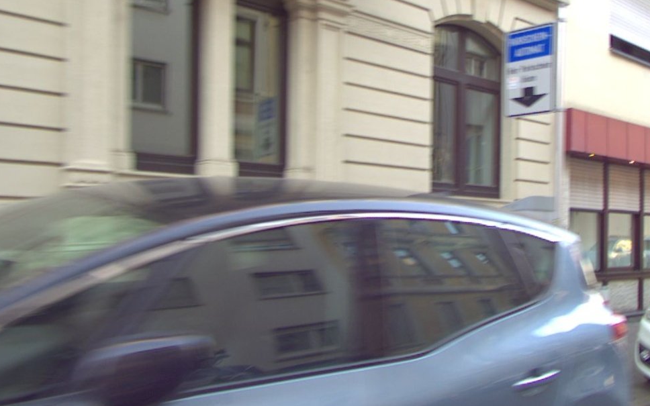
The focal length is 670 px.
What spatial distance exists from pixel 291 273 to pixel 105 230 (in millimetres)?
633

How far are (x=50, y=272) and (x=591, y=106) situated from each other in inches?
383

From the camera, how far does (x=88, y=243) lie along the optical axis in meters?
1.68

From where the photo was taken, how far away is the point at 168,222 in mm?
1852

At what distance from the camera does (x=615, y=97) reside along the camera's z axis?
10403 millimetres

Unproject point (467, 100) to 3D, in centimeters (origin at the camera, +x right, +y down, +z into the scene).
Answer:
(181, -126, 854)

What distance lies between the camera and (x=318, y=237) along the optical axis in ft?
6.94

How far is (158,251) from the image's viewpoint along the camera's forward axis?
1767mm

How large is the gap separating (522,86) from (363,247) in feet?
13.7

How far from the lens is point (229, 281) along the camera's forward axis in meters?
2.63

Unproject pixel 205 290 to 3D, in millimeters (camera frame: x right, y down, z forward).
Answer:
(-533, 378, 2993)

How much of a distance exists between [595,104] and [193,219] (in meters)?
9.41

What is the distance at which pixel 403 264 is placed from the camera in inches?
86.6

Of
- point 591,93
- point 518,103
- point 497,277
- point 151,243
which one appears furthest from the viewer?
point 591,93

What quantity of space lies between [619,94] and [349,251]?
973 centimetres

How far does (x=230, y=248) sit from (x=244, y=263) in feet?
0.18

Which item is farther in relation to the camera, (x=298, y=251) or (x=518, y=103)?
(x=518, y=103)

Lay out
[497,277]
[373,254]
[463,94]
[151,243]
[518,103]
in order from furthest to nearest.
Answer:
[463,94], [518,103], [497,277], [373,254], [151,243]

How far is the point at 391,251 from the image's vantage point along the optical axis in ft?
7.18

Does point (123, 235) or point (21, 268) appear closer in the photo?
point (21, 268)

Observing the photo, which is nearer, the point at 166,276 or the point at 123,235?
the point at 123,235

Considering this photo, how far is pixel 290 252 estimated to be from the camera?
77.7 inches

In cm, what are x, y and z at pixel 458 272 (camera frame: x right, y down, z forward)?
(50, 25, 250)
